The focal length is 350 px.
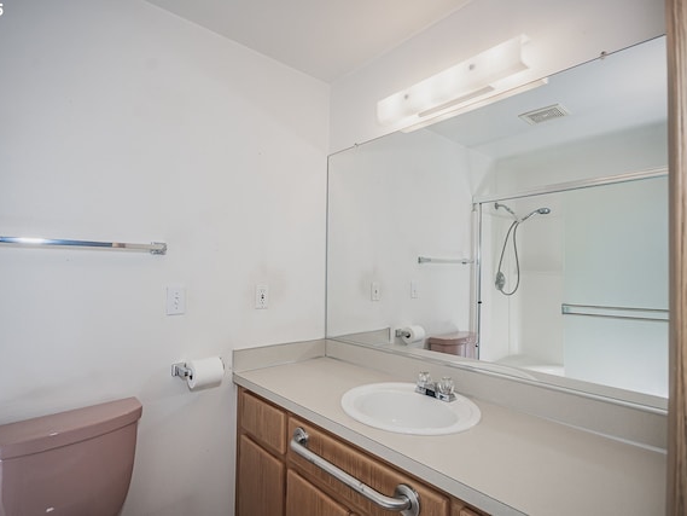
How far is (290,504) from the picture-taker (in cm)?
126

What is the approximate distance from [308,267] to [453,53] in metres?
1.20

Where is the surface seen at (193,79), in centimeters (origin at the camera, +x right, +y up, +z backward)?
(-65, 78, -152)

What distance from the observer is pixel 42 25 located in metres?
1.18

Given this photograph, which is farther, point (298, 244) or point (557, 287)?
point (298, 244)

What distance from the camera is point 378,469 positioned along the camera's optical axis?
0.98 m

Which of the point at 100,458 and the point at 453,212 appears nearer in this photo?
the point at 100,458

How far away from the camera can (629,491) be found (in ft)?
2.61

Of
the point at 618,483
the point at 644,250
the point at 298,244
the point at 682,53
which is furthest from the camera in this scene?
the point at 298,244

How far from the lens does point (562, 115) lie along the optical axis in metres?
1.23

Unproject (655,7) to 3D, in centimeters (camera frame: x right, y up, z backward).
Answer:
(88, 70, -101)

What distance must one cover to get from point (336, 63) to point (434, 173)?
30.9 inches

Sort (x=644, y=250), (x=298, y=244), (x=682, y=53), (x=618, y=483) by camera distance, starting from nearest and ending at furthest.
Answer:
1. (x=682, y=53)
2. (x=618, y=483)
3. (x=644, y=250)
4. (x=298, y=244)

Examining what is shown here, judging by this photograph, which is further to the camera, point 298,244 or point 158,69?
point 298,244

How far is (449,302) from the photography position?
159 cm

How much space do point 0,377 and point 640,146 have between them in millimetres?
2095

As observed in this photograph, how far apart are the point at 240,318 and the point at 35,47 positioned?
48.8 inches

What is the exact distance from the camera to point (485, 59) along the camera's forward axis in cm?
126

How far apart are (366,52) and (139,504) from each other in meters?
2.20

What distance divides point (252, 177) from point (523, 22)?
4.08 feet

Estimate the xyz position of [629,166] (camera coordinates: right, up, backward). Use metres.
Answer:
(0.87, 0.28, -1.09)

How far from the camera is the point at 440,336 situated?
158cm

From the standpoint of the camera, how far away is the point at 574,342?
120cm
